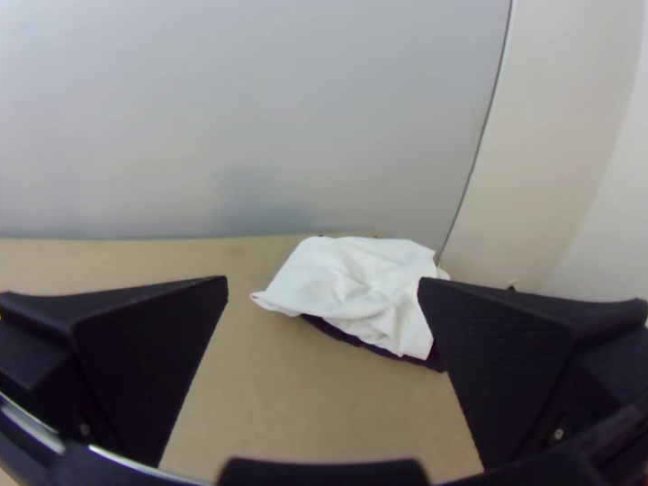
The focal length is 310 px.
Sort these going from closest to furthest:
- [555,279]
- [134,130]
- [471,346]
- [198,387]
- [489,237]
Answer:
1. [471,346]
2. [198,387]
3. [134,130]
4. [489,237]
5. [555,279]

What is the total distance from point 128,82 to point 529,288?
1786mm

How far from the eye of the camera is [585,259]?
1.124 meters

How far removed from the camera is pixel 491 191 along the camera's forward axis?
801 millimetres

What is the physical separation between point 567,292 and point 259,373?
1.605 meters

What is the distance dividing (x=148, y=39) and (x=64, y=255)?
18.00 inches

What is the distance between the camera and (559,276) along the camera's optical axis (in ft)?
4.241

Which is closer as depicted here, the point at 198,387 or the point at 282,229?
the point at 198,387

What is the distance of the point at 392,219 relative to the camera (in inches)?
29.92

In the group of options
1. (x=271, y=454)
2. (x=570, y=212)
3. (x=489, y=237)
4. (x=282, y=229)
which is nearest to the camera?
(x=271, y=454)

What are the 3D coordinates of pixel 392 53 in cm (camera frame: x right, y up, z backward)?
(13.2, 35.4, -49.4)

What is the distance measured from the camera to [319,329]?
0.457m

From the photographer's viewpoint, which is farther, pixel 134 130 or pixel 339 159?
pixel 339 159

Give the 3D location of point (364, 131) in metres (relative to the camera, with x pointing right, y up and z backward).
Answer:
(0.081, 0.222, -0.590)

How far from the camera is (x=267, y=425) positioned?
0.332 meters

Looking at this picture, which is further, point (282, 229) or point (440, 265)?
point (440, 265)

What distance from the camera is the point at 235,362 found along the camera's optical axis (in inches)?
15.60

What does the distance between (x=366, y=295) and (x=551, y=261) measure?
4.517 feet

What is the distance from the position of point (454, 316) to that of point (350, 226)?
2.155 ft

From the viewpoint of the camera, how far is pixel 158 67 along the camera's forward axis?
1.330ft

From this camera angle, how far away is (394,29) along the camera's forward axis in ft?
1.516

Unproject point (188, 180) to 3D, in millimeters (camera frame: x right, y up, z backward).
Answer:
(-265, 117, -555)

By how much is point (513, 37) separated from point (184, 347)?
2.688 ft
